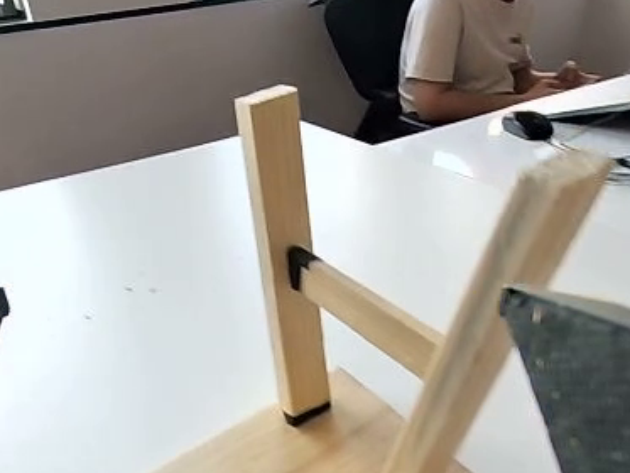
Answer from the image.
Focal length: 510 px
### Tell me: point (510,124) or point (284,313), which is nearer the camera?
point (284,313)

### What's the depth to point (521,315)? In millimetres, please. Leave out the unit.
93

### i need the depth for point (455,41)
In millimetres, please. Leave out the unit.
1391

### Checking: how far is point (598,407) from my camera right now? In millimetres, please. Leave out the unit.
72

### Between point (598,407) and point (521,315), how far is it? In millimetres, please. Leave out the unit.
23

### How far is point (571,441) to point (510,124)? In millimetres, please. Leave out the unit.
945

